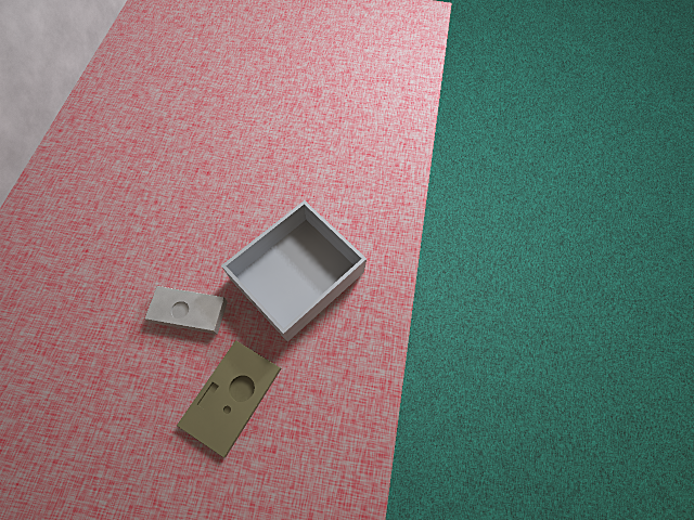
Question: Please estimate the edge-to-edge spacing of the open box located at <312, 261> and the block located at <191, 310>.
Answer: 1.0 inches

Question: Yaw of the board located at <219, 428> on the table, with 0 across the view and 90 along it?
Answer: 60 degrees

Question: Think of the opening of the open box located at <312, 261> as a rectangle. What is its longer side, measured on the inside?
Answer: 5.9 inches

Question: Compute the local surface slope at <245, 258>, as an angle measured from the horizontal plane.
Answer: 89 degrees

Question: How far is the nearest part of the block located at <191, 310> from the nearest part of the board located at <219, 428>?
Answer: 1.2 inches

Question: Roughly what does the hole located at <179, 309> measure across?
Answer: 1.0 inches

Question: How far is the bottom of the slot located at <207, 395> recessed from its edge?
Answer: 0.2 inches

